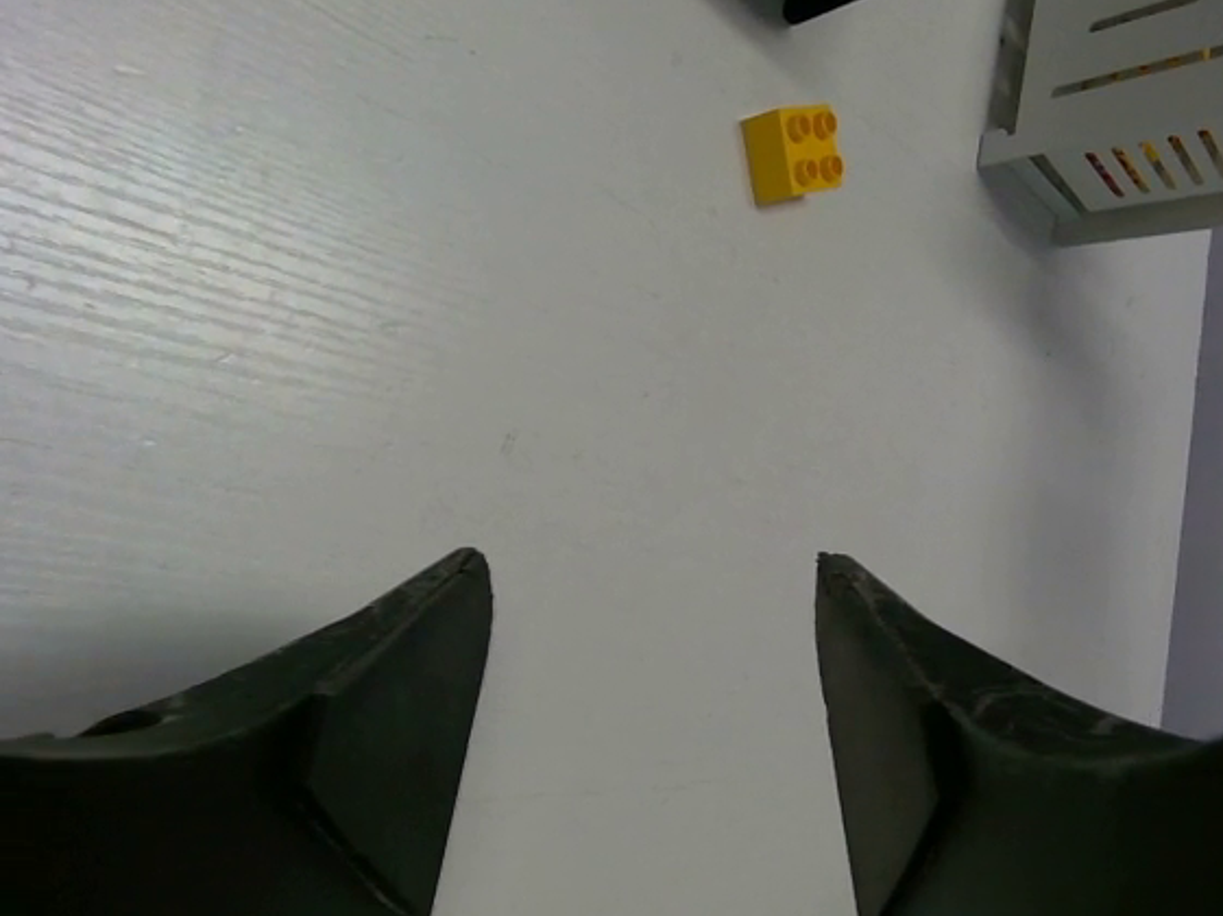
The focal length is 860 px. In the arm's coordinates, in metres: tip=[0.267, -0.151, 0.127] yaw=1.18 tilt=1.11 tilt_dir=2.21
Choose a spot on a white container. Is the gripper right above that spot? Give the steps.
White container: pixel (1156, 151)
Where the gripper would land: (355, 532)
Offset right in the image ≈ 0.364 m
Offset up in the image ≈ 0.175 m
Image right, in the arm's axes = (cos(yaw), sin(yaw)) = (cos(1.18), sin(1.18)) = (0.381, 0.925)
Image up, in the arm's axes = (-sin(yaw), cos(yaw)) = (-0.925, 0.381)
Move = offset right * image right + offset up * image up = 0.364 * (0.381, 0.925) + 0.175 * (-0.925, 0.381) = (-0.023, 0.403) m
New position = tip + move = (0.267, -0.151) + (-0.023, 0.403) = (0.244, 0.252) m
Length of the move = sqrt((-0.023)^2 + 0.403^2) = 0.404 m
Lined up (within 0.02 m)? 0.404 >= 0.02, so no
